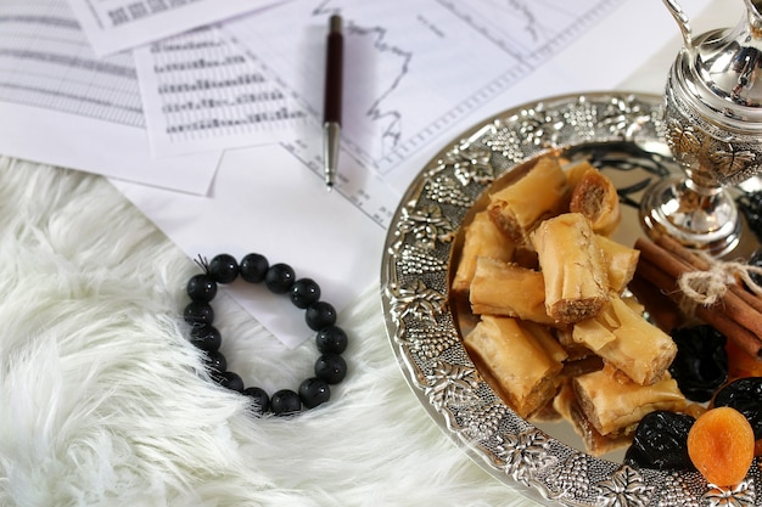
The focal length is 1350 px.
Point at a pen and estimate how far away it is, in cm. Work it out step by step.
Pixel: (332, 99)
Endpoints: (329, 190), (336, 15)
Size in pixels = sqrt((336 - 329)^2 + (190 - 15)^2) = 175 px
Actual size ≈ 9.8 cm
Distance = focal length * actual size / size in pixels = 1350 * 9.8 / 175 = 75.6 cm
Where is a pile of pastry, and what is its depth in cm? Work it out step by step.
Pixel: (561, 306)
Endpoints: (515, 180), (617, 445)
Size in pixels = sqrt((617 - 515)^2 + (445 - 180)^2) = 284 px
Actual size ≈ 13.0 cm
Distance = focal length * actual size / size in pixels = 1350 * 13.0 / 284 = 61.8 cm
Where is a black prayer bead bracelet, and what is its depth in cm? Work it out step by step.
Pixel: (298, 298)
Endpoints: (196, 262), (330, 390)
Size in pixels = sqrt((330 - 196)^2 + (390 - 262)^2) = 185 px
Actual size ≈ 9.0 cm
Distance = focal length * actual size / size in pixels = 1350 * 9.0 / 185 = 65.7 cm
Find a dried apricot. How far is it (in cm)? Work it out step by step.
Pixel: (722, 445)
Endpoints: (717, 407), (726, 485)
Size in pixels = sqrt((726 - 717)^2 + (485 - 407)^2) = 79 px
Actual size ≈ 3.4 cm
Distance = focal length * actual size / size in pixels = 1350 * 3.4 / 79 = 58.1 cm
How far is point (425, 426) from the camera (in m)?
0.63
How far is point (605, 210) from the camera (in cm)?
65.2
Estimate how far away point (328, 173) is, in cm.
72.3
